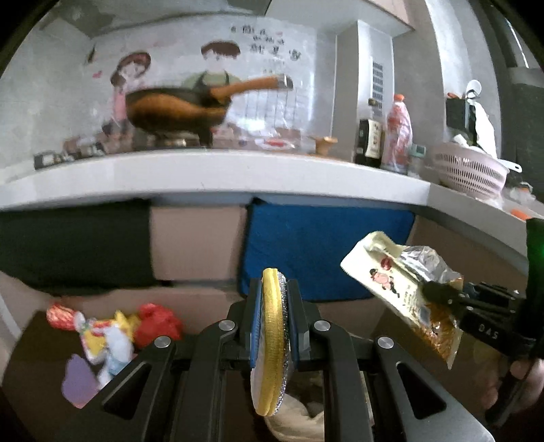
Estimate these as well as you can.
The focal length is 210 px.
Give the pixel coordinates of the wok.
(177, 108)

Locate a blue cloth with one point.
(323, 248)

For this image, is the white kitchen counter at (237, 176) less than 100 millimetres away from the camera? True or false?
False.

